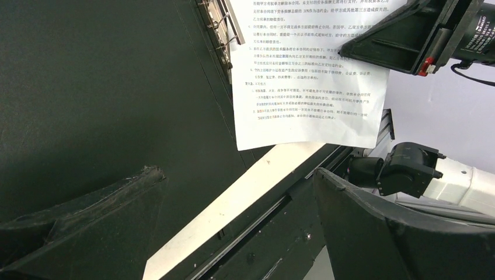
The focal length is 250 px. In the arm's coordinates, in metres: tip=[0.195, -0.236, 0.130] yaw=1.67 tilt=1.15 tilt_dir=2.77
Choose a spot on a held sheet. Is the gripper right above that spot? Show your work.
Held sheet: at (303, 87)
Going straight down, the gripper lands at: (149, 166)
Gap right in the picture: about 0.180 m
Gap up in the picture: about 0.102 m
Picture right, in the arm's axes = (cos(yaw), sin(yaw)) = (cos(1.67), sin(1.67)) = (-0.099, 0.995)
Picture up, in the arm's axes = (-sin(yaw), cos(yaw)) = (-0.995, -0.099)
Move = gap right * picture right + gap up * picture up = 0.180 * (-0.099, 0.995) + 0.102 * (-0.995, -0.099) = (-0.119, 0.169) m
Goal = tip + move = (0.195, -0.236) + (-0.119, 0.169) = (0.076, -0.067) m
Length of the move = sqrt((-0.119)^2 + 0.169^2) = 0.207 m
Lined up (within 0.02 m)? 0.207 >= 0.02, so no
